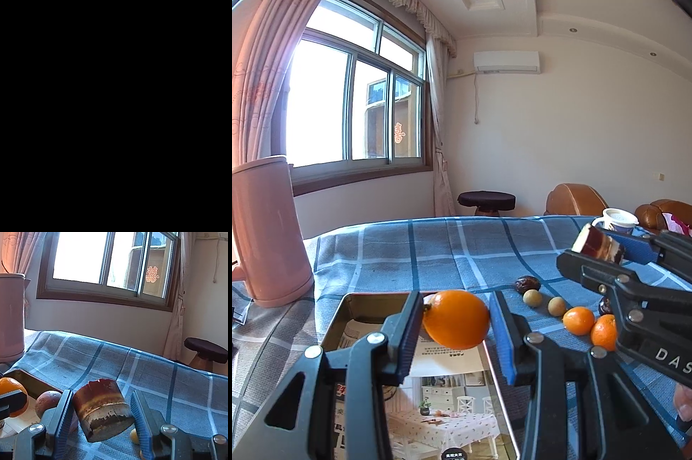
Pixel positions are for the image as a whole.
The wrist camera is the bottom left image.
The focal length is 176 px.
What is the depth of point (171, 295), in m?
2.166
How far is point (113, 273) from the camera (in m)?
1.585
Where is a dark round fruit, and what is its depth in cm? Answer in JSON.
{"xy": [48, 402], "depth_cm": 23.5}
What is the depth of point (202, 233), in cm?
186.3
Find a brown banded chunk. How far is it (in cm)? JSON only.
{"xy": [103, 412], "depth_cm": 9.3}
